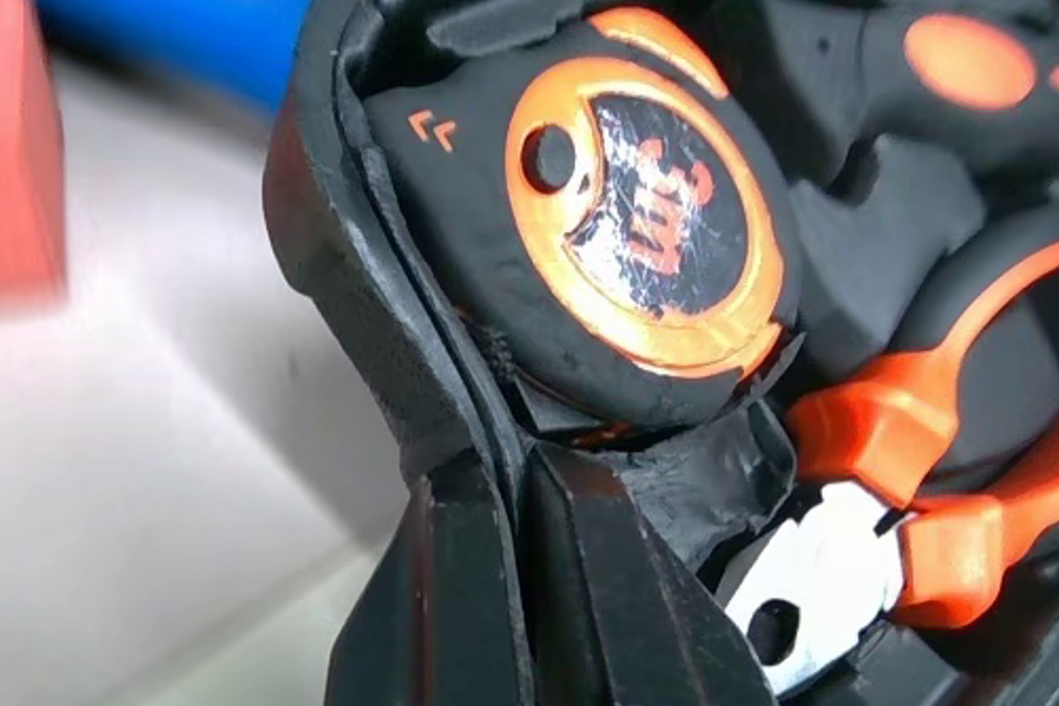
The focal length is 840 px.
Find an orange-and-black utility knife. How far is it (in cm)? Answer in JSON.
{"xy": [592, 193], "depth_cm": 10.1}
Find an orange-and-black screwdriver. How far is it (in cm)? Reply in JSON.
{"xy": [827, 77], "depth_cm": 12.9}
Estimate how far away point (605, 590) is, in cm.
6.9
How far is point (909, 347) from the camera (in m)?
0.127
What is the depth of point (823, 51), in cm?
12.9
